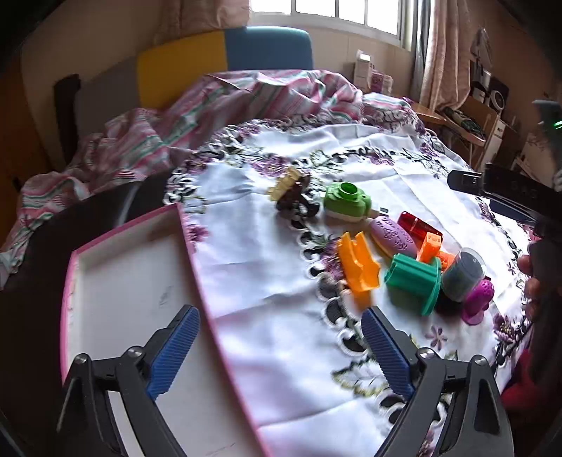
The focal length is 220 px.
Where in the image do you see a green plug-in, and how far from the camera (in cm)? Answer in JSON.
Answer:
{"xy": [346, 204], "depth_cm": 26.1}

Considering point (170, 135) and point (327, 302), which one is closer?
point (327, 302)

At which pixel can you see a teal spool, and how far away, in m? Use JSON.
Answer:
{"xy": [415, 281], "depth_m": 0.190}

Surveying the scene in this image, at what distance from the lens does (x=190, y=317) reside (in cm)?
10.1

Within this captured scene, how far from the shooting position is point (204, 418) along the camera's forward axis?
0.418 ft

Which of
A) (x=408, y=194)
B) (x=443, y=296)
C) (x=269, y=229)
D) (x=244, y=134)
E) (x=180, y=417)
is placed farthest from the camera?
(x=244, y=134)

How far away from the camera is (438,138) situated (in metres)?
1.14

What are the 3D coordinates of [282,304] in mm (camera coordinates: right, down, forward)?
(3, 56, 203)

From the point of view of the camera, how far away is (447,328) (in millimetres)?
173

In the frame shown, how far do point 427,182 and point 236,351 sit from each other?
0.44 metres

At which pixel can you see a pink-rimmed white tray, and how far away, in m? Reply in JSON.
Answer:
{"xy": [123, 246], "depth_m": 0.238}

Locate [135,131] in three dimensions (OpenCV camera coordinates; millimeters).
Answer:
(-424, -337, 466)

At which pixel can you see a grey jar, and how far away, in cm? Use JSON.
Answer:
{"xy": [461, 274], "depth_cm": 15.7}

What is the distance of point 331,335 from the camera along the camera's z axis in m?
0.18

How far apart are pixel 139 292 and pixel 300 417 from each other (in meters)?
0.20

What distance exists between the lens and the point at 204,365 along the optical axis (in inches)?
6.24

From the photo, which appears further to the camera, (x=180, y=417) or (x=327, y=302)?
(x=327, y=302)

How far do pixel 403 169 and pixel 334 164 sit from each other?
15.7 cm

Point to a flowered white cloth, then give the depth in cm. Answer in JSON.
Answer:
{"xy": [281, 281], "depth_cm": 22.1}

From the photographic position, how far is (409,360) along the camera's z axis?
0.203 ft

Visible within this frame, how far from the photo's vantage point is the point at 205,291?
0.690ft

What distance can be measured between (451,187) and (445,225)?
177 millimetres
